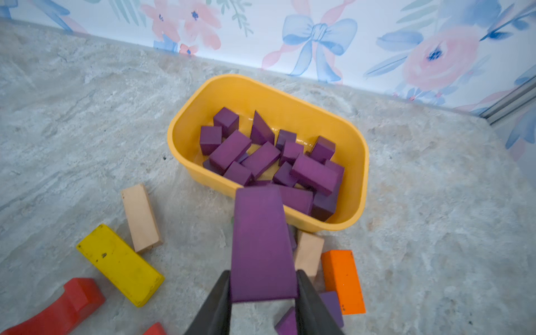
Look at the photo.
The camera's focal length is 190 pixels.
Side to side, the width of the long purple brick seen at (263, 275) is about 0.029 m.
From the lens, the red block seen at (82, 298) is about 0.166 m away.
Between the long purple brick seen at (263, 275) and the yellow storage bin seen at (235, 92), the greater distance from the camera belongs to the yellow storage bin.
